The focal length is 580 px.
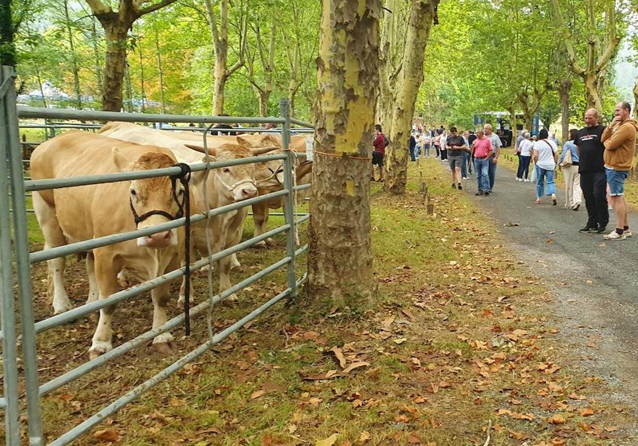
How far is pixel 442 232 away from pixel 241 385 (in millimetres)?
7150

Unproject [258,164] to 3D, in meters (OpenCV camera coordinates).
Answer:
(-0.84, -0.81, 8.12)

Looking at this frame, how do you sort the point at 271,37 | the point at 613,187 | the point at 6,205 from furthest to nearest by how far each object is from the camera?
the point at 271,37 → the point at 613,187 → the point at 6,205

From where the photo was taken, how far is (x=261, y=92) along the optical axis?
3111cm

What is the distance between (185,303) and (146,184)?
3.21 feet

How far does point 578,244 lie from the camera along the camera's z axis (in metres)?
9.48

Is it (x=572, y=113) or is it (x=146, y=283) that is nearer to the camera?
(x=146, y=283)

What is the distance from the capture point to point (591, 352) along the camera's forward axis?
493cm

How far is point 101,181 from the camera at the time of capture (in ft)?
11.4

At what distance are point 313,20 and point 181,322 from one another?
3391 centimetres

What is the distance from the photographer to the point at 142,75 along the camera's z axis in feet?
137

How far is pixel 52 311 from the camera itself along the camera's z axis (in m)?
6.41

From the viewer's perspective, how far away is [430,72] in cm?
4444

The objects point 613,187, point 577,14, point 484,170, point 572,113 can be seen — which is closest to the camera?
point 613,187

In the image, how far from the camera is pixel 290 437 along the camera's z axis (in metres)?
3.73

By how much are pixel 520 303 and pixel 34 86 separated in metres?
27.3

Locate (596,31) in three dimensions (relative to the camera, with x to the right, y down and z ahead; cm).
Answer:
(942, -651, 1983)

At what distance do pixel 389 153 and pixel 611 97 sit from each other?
1638 inches

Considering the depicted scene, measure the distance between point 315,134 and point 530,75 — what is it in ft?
117

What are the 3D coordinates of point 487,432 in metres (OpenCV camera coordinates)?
(1.08, 1.35, 3.76)

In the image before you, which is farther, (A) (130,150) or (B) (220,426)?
(A) (130,150)

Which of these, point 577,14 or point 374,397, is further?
point 577,14

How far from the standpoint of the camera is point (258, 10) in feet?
84.3
